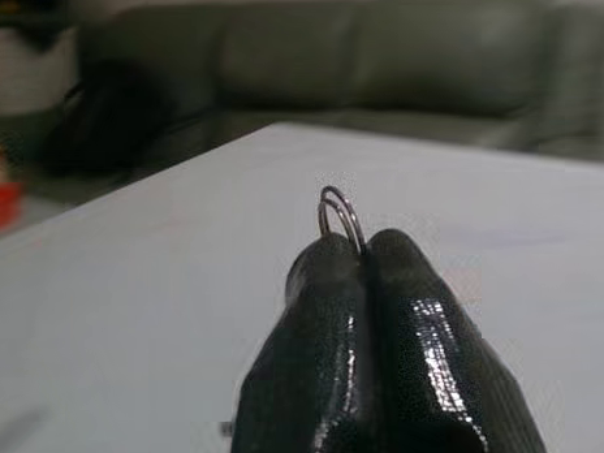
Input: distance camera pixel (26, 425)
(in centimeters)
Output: Roughly 26.7 centimeters from the viewpoint.
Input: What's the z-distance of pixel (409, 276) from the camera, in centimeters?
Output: Depth: 7.7 centimeters.
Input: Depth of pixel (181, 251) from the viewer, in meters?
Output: It's roughly 0.440 meters from the lens.
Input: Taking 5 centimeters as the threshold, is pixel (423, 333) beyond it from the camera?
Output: Yes
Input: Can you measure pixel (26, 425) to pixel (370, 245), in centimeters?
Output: 24.9 centimeters or so.
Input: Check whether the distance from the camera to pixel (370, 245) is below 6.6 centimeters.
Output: No
